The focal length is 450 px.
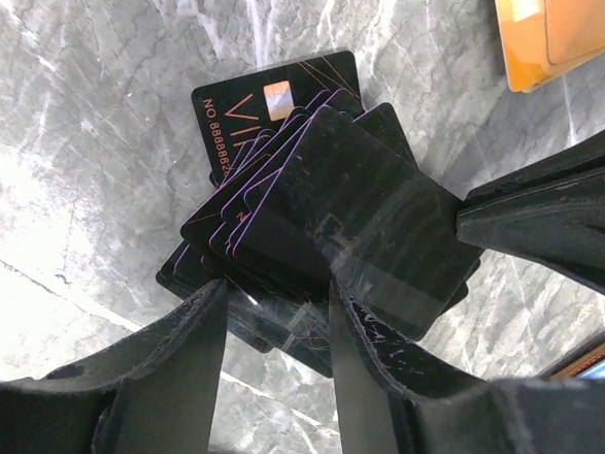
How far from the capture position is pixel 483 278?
0.639 feet

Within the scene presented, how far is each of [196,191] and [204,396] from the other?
6.6cm

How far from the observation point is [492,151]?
0.174 m

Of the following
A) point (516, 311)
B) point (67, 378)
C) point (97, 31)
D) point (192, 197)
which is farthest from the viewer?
point (516, 311)

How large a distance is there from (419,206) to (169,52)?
9.2cm

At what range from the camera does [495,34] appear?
0.522ft

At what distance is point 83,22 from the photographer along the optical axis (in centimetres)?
12.1

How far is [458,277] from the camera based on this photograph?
0.164 metres

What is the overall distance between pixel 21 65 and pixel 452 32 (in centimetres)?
13.5

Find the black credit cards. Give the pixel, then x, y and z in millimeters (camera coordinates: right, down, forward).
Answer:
(271, 184), at (-9, -13, 134)

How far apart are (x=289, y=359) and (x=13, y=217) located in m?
0.109

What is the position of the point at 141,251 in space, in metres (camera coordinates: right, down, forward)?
(-0.053, 0.008, 0.145)

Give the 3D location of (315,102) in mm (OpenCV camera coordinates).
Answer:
(4, -40, 144)

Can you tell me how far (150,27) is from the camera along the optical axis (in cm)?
12.6

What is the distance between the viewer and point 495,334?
0.208 metres

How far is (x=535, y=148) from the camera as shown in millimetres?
180

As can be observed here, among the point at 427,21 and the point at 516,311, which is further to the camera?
the point at 516,311

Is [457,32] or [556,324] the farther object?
[556,324]
